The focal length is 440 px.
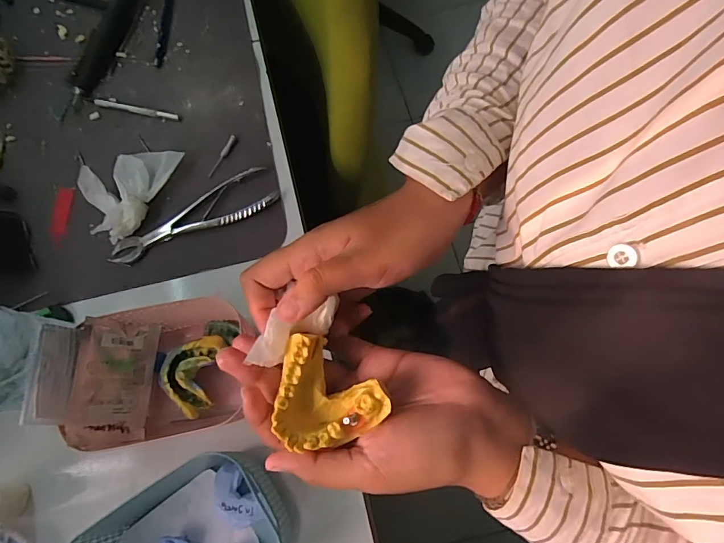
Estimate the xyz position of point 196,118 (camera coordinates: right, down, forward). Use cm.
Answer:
(-20.8, -19.3, 55.4)

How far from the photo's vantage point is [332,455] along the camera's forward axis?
0.223 meters

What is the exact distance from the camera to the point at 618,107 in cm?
18.1

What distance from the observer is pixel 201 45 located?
1.946 feet

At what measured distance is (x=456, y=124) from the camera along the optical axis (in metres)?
0.257

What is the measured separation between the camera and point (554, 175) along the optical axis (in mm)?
208

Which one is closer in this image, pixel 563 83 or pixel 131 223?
pixel 563 83

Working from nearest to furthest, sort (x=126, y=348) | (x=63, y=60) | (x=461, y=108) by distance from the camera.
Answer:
(x=461, y=108), (x=126, y=348), (x=63, y=60)

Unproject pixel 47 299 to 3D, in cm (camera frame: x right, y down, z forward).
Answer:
(-35.1, 3.1, 49.2)

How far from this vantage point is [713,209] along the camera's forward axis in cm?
15.0

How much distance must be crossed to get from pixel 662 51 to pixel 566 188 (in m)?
0.061

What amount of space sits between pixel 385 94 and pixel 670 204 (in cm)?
148.6

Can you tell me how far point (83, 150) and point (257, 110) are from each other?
219 millimetres

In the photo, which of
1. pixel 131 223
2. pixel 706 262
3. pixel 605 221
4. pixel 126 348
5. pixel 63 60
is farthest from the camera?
pixel 63 60

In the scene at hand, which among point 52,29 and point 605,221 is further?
point 52,29

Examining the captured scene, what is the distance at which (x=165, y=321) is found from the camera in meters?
0.444

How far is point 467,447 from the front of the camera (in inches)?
8.49

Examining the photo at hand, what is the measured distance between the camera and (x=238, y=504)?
15.67 inches

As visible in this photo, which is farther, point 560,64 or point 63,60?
point 63,60

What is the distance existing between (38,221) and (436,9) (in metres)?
1.740

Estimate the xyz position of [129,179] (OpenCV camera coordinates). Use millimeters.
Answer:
(-263, -104, 499)

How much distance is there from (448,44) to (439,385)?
1516 millimetres

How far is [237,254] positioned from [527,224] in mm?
353
